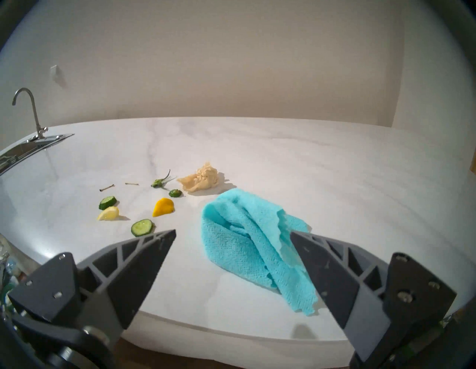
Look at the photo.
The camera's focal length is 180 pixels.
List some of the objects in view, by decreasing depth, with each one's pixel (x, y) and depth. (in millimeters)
- crumpled beige paper: [206, 177], 297 mm
- cucumber slice: [107, 202], 265 mm
- yellow pepper piece: [164, 205], 258 mm
- lemon wedge: [111, 213], 240 mm
- cucumber slice: [144, 227], 226 mm
- turquoise cloth: [246, 235], 186 mm

